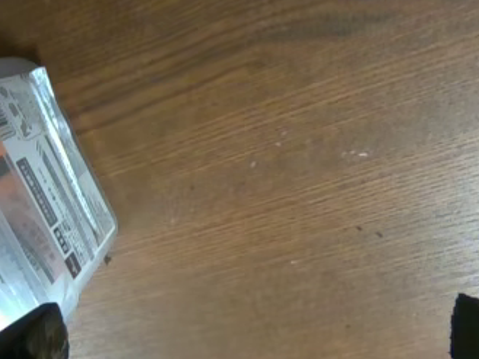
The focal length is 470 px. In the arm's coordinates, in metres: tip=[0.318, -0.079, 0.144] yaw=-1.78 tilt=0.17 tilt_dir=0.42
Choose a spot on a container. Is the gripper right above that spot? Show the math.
Container: pixel (6, 255)
Where the gripper would land: (272, 138)
Error right in the image ~ -0.091 m
Error up in the image ~ -0.022 m
Image right, in the arm's axes = (cos(yaw), sin(yaw)) = (cos(-1.78), sin(-1.78)) = (-0.208, -0.978)
Image up, in the arm's axes = (-sin(yaw), cos(yaw)) = (0.978, -0.208)
Move = error right * image right + error up * image up = -0.091 * (-0.208, -0.978) + (-0.022) * (0.978, -0.208) = (-0.003, 0.094) m
Goal = tip + move = (0.318, -0.079) + (-0.003, 0.094) = (0.315, 0.015) m
Distance to move = sqrt((-0.003)**2 + 0.094**2) = 0.094 m
Lined up (within 0.02 m)? 0.094 >= 0.02, so no
